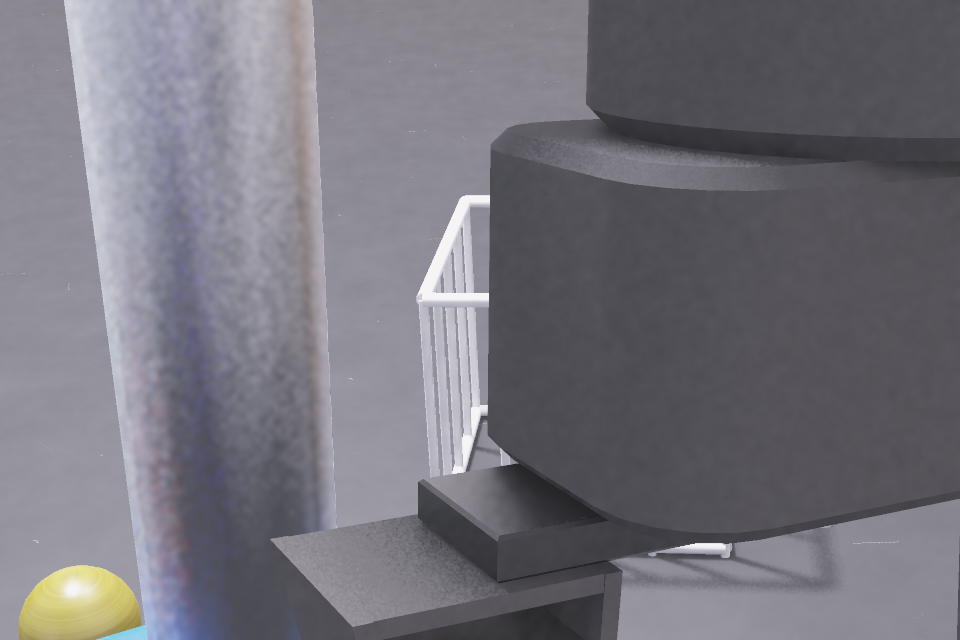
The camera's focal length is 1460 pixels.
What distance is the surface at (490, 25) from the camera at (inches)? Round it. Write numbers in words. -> ninety-nine inches
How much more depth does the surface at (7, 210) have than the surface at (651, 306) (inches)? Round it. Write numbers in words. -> fifty-nine inches
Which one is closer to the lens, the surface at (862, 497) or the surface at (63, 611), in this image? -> the surface at (862, 497)
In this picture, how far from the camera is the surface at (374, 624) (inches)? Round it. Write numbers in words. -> six inches
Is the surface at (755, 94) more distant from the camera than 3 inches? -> yep
